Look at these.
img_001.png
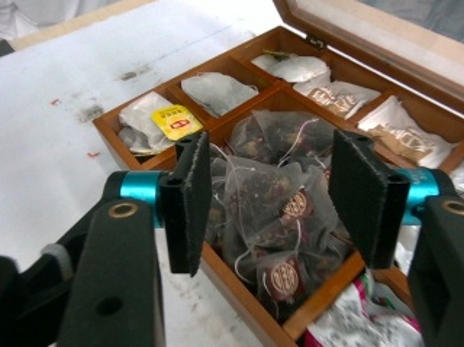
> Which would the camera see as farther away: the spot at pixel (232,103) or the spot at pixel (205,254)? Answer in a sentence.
Of the spot at pixel (232,103) and the spot at pixel (205,254), the one farther from the camera is the spot at pixel (232,103).
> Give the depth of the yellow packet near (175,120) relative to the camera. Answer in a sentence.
The yellow packet near (175,120) is at a depth of 22.8 cm.
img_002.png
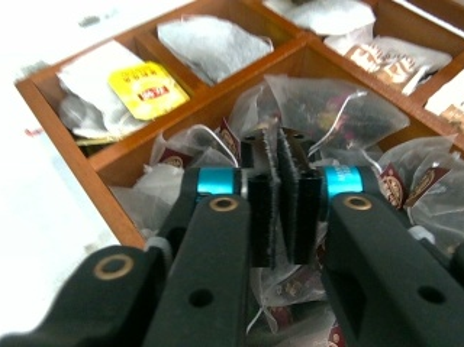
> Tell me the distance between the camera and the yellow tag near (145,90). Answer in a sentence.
The camera depth at the yellow tag near (145,90) is 14.5 cm.
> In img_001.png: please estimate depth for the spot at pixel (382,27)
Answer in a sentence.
The spot at pixel (382,27) sits 19.9 cm from the camera.
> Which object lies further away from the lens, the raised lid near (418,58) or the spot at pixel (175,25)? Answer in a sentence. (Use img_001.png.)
Ranking the raised lid near (418,58) and the spot at pixel (175,25) by depth, the farther comes out as the spot at pixel (175,25).
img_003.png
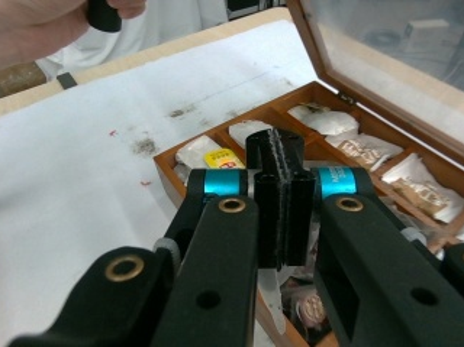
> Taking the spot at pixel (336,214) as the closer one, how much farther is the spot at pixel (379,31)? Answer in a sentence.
Measured from the camera, the spot at pixel (379,31) sits behind the spot at pixel (336,214) by 12.6 cm.
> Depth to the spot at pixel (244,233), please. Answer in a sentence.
Looking through the camera, the spot at pixel (244,233) is about 6.7 cm away.
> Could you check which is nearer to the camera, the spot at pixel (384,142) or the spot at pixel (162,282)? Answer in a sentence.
Looking at the spot at pixel (384,142) and the spot at pixel (162,282), the camera sits closer to the spot at pixel (162,282).
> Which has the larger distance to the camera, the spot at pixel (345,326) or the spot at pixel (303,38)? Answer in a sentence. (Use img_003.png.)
Given the spot at pixel (345,326) and the spot at pixel (303,38), the farther one from the lens is the spot at pixel (303,38).
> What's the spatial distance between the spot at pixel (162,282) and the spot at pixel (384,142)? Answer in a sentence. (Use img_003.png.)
Between the spot at pixel (162,282) and the spot at pixel (384,142), the distance is 27.2 cm.
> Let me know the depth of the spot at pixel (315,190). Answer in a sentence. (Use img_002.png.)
The depth of the spot at pixel (315,190) is 8.7 cm.
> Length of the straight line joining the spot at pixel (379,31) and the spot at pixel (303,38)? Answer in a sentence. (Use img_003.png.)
Taking depth into account, the spot at pixel (379,31) and the spot at pixel (303,38) are 10.3 cm apart.
